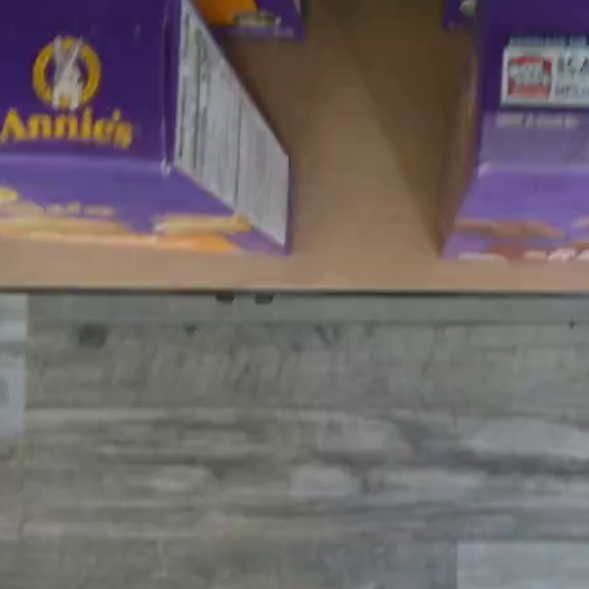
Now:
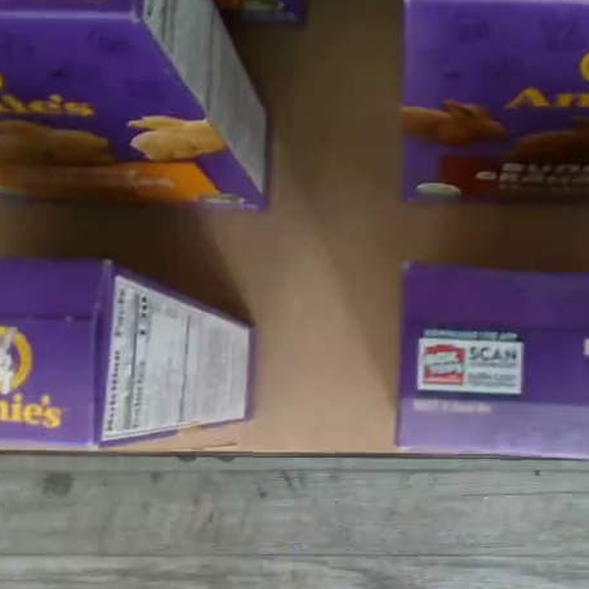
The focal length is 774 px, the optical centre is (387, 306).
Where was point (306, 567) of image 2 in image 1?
[341, 418]
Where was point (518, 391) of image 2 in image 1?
out of view
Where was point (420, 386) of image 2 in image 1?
[504, 100]
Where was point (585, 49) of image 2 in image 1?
out of view
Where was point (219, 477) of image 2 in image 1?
[254, 330]
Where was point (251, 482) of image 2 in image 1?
[287, 336]
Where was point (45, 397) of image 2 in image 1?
[116, 111]
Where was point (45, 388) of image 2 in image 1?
[115, 103]
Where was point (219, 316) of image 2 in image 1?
[264, 122]
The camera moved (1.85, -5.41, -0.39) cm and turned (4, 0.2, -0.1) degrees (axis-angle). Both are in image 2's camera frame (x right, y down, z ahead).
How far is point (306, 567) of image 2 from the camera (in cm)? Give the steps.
Same point in image 1: (341, 418)
Lens distortion: small
With the camera's turn undone = (341, 418) rotated by (-4, -0.2, 0.1) degrees = (337, 474)
Shift in y = 474 - 567 = -93 px
Pixels from centre = 474 - 306 = 168 px
Depth = (focal length × move down - pixels from centre × move ahead) / shift = (774 × (-5.41) - 168 × (-0.39)) / (-93) = (-4187.34 - (-65.52)) / (-93) = -4121.82 / (-93) = 44.3 cm
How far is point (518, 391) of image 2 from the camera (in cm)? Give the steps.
Same point in image 1: out of view, so can't triangulate
Depth by eye ≈ 18.5 cm
